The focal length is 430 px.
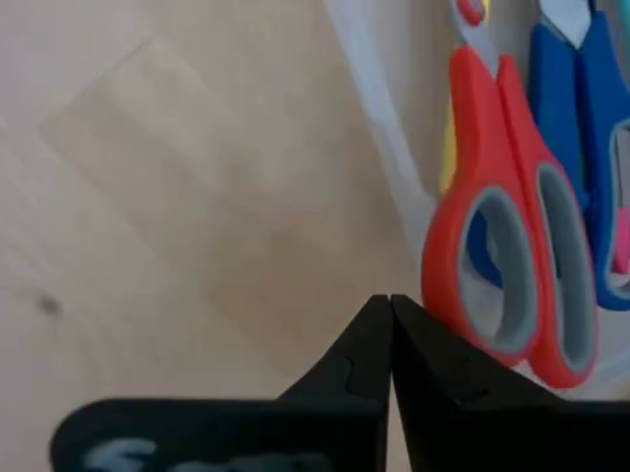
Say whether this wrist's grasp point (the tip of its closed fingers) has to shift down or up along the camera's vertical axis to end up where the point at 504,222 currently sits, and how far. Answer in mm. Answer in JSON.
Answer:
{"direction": "up", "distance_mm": 23}

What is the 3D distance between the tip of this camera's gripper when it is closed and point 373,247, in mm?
42

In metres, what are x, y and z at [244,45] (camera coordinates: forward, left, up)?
(0.140, 0.023, 0.062)

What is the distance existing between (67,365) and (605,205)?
0.180 meters

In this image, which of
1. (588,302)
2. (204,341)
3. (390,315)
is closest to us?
(390,315)

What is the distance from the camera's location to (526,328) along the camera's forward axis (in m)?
0.104

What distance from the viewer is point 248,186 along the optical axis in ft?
0.463

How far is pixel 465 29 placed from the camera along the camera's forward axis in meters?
0.137

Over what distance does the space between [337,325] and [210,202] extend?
2.33 inches

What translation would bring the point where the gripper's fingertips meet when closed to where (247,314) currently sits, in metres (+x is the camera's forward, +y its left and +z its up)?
(0.034, 0.041, -0.007)

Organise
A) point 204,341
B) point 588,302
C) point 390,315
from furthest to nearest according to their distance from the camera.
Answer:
point 204,341
point 588,302
point 390,315

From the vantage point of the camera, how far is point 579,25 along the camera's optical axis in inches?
5.43

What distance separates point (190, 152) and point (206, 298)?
4.7cm

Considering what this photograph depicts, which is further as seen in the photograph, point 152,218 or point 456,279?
point 152,218

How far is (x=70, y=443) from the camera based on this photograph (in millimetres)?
37

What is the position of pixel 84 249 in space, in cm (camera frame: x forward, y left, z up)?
(13.6, 7.1, -0.4)

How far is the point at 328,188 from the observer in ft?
0.473

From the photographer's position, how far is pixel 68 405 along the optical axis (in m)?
0.137

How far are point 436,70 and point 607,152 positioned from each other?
0.210ft

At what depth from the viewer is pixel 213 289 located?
0.141 m

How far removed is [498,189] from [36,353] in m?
0.145

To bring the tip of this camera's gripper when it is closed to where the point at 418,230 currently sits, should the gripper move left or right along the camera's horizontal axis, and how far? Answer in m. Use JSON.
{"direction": "right", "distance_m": 0.018}

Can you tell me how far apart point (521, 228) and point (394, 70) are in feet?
0.234

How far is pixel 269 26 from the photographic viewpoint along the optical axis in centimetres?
14.1

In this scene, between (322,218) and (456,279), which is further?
(322,218)

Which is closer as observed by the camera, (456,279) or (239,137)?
(456,279)

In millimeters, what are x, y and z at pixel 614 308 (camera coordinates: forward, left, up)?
(139, -104, -25)
